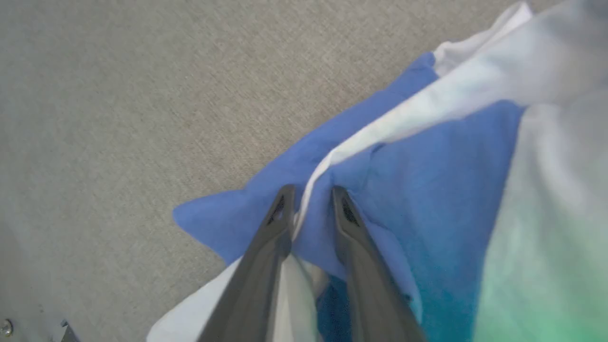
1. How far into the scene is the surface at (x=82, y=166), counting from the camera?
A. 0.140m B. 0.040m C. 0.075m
A. 0.140m
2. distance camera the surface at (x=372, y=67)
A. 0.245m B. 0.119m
B. 0.119m
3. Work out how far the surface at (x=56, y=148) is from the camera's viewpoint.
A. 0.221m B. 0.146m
B. 0.146m
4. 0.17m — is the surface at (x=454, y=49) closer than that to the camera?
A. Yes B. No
A. Yes
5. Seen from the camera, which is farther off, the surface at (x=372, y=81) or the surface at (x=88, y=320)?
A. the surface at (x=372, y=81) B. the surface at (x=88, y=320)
B. the surface at (x=88, y=320)
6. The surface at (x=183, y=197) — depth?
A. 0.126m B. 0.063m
A. 0.126m
